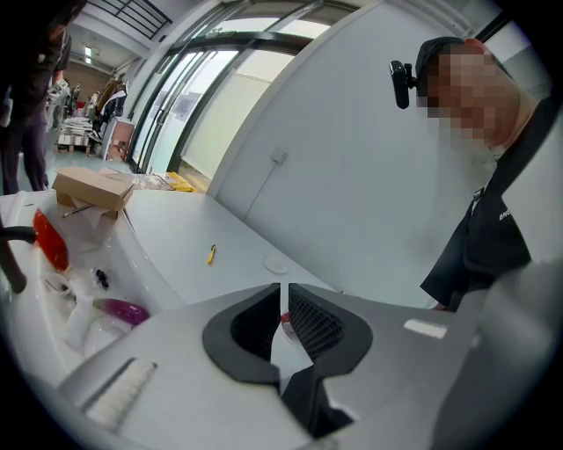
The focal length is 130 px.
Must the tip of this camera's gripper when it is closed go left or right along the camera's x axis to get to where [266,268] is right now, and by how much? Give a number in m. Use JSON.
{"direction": "left", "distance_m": 0.091}

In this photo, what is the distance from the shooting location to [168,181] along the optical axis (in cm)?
111.1

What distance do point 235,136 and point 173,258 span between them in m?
0.88

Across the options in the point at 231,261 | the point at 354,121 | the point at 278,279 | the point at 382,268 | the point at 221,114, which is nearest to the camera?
the point at 231,261

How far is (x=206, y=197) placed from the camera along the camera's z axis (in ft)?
2.92

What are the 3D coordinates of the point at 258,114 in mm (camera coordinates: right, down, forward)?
(-183, -761, 779)

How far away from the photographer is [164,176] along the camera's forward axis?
3.844 feet

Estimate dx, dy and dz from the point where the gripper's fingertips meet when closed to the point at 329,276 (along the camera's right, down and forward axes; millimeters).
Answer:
(326, 350, 794)

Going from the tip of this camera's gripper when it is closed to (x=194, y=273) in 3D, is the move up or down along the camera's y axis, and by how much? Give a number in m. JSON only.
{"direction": "down", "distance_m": 0.110}

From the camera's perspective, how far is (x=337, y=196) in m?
0.80

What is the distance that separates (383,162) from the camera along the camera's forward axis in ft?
2.31

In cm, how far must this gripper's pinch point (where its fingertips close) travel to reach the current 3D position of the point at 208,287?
36.1

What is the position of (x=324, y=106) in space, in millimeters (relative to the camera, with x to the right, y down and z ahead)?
(269, -774, 702)

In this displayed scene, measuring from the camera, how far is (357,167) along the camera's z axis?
2.440ft

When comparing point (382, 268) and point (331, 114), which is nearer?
point (331, 114)

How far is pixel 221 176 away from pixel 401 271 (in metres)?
1.57

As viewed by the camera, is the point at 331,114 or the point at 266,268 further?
the point at 331,114

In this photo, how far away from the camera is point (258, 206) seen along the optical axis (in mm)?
908

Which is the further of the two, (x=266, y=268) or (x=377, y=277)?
(x=377, y=277)

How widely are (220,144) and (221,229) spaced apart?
1.12 meters

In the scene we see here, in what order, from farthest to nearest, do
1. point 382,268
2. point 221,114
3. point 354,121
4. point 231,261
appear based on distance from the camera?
point 221,114, point 382,268, point 354,121, point 231,261

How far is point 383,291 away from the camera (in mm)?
851

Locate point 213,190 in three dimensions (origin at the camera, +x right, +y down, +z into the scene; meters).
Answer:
(-0.545, -0.243, 0.936)

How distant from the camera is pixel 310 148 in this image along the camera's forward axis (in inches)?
30.54

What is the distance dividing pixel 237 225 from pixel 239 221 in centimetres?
8.3

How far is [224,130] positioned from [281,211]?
45.88 inches

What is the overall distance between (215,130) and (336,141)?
133.4cm
